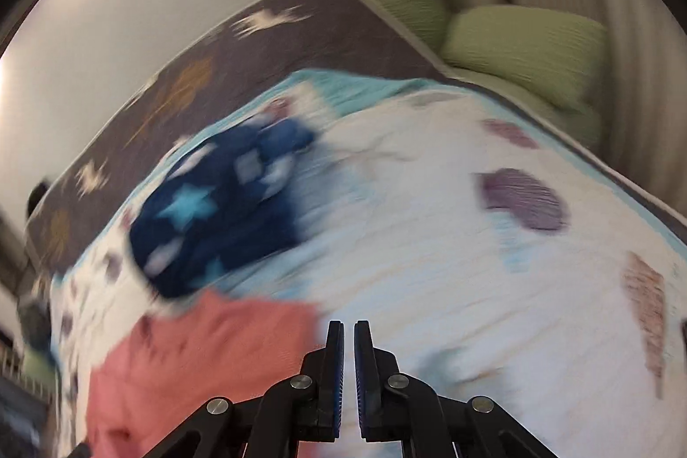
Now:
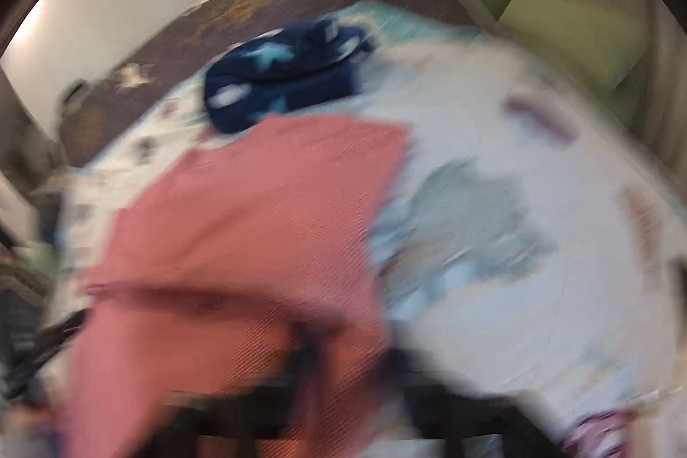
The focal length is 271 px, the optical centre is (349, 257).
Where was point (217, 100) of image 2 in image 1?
[149, 268]
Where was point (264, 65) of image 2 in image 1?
[183, 225]
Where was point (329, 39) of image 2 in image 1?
[247, 179]
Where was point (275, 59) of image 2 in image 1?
[195, 216]
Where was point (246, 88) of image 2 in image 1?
[175, 247]
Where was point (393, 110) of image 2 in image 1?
[344, 268]
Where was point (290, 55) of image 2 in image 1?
[211, 206]
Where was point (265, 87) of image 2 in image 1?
[196, 244]
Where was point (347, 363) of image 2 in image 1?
out of view
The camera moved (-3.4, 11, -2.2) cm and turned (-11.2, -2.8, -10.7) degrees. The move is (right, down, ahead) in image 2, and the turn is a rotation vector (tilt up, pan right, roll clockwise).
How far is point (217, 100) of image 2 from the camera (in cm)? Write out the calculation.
In image 1: (149, 268)
Lens distortion: too large to triangulate
Estimated depth ≈ 25.0 cm
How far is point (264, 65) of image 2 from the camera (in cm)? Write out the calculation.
In image 1: (183, 225)
Lens distortion: too large to triangulate
Estimated depth ≈ 22.7 cm
